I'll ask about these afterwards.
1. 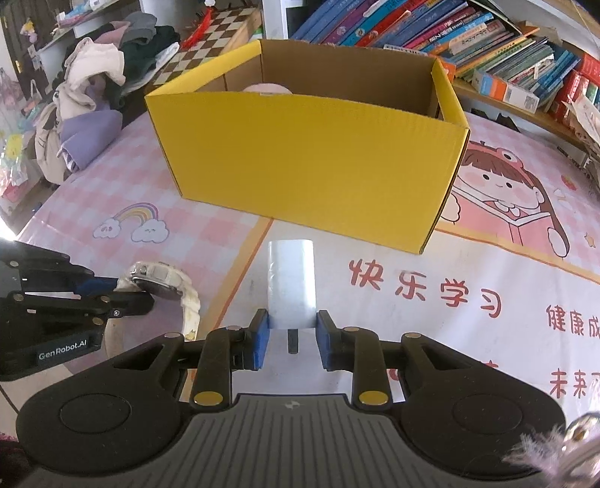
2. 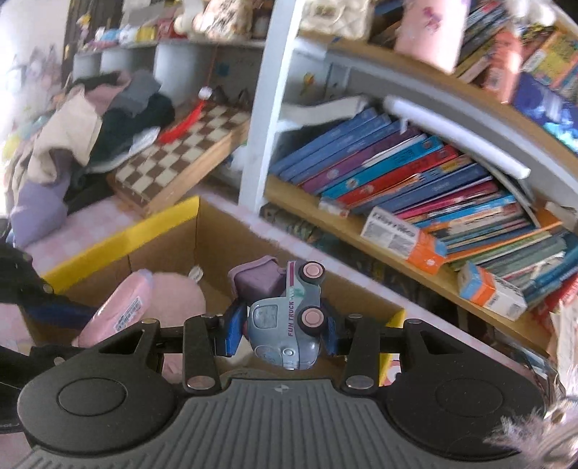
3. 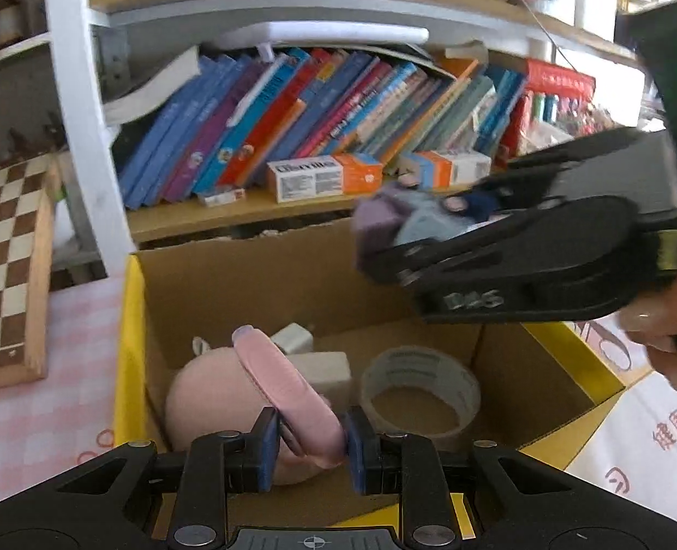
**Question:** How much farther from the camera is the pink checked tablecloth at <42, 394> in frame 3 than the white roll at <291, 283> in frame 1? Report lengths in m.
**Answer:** 0.148

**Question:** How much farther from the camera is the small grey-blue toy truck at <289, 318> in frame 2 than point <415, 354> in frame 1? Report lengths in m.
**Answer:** 0.042

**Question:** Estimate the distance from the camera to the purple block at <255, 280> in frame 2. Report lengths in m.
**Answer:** 0.137

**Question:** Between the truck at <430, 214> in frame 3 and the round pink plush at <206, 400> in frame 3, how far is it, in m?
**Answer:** 0.160

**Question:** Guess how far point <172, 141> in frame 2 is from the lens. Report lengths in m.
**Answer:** 0.452

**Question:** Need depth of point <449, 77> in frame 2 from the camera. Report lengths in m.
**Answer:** 0.249

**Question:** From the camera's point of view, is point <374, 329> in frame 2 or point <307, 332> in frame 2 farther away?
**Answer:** point <307, 332> in frame 2

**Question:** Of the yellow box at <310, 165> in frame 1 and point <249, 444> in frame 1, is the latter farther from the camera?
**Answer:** No.

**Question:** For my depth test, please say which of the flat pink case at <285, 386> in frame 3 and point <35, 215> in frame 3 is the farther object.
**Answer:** point <35, 215> in frame 3

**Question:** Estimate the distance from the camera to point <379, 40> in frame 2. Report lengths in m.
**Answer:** 0.311

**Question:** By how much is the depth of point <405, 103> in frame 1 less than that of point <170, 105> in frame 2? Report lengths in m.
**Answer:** 0.239

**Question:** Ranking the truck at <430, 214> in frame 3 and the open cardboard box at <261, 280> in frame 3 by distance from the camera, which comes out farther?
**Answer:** open cardboard box

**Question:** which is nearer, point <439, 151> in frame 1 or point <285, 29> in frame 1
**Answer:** point <439, 151> in frame 1

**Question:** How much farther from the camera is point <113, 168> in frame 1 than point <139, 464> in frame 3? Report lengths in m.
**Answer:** 0.254

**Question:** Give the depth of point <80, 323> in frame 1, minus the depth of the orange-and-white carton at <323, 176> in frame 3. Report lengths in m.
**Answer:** -0.406

